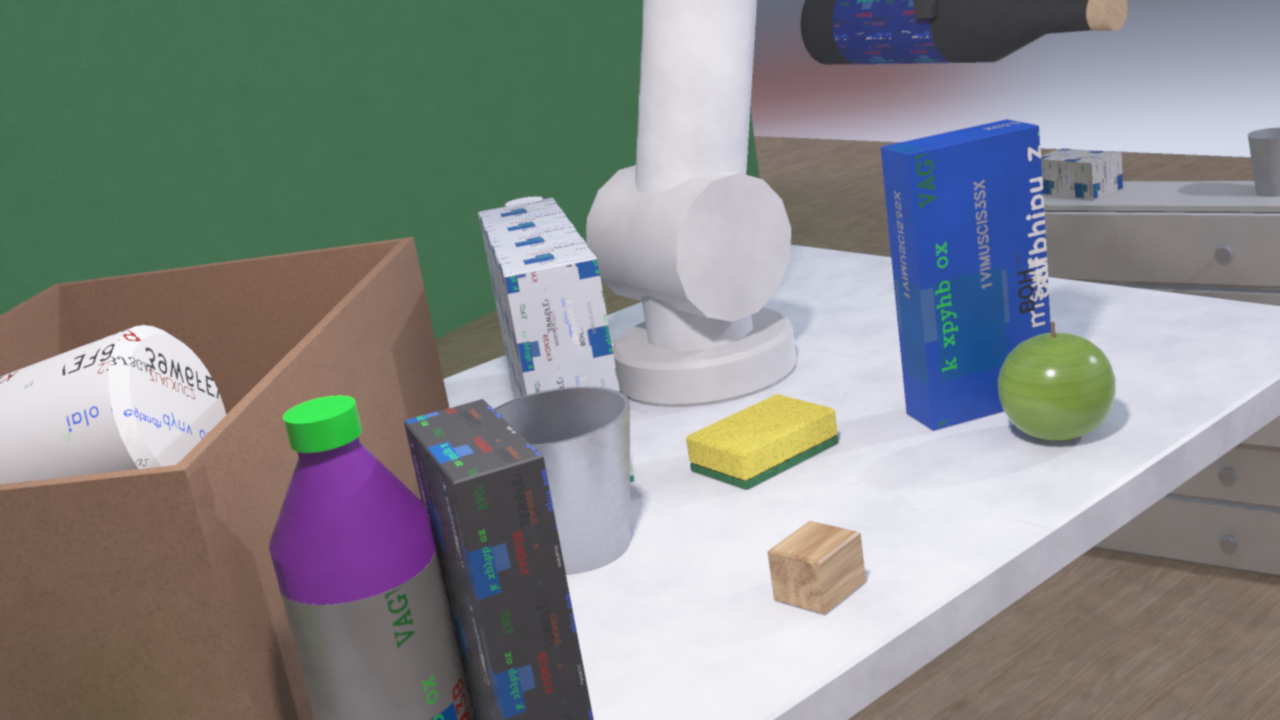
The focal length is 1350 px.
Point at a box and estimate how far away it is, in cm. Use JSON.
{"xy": [965, 263], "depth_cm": 86.8}
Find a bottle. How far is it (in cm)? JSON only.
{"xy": [362, 580], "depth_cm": 55.3}
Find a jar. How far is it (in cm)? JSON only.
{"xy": [106, 408], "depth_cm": 60.6}
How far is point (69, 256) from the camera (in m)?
3.378
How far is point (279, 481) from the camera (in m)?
0.645
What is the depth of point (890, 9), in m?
1.168
